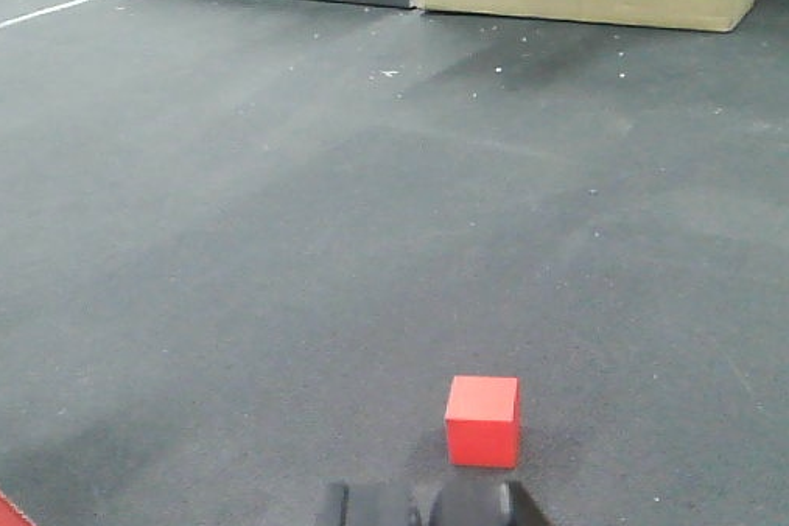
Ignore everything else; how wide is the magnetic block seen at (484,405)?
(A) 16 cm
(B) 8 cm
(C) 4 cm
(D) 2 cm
(C) 4 cm

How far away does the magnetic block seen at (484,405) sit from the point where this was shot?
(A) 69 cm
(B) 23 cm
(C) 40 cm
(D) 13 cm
(C) 40 cm

